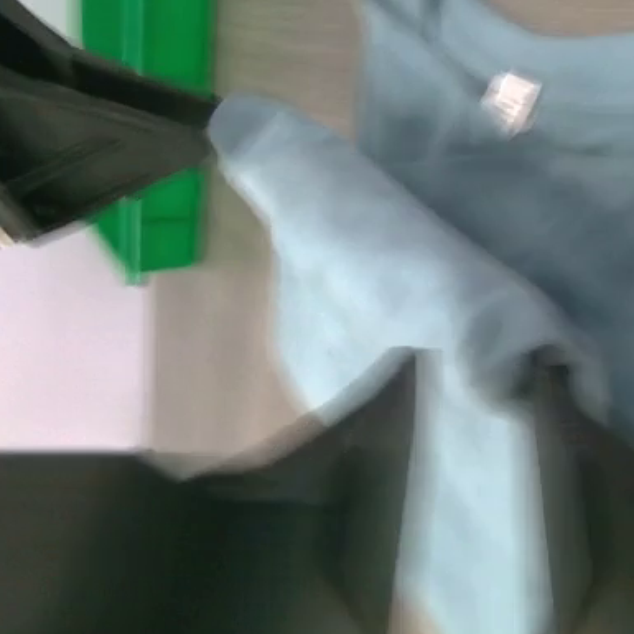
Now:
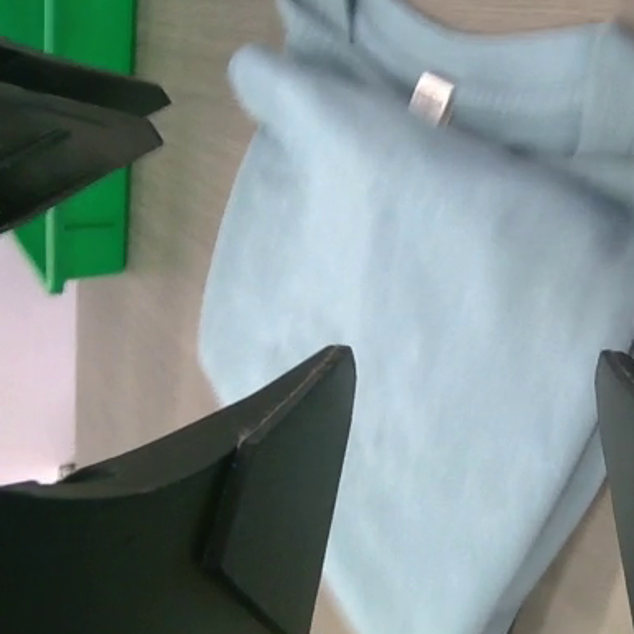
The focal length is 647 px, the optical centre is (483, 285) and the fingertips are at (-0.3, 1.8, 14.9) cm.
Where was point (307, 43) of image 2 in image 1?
[386, 43]
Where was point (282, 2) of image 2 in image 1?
[362, 3]
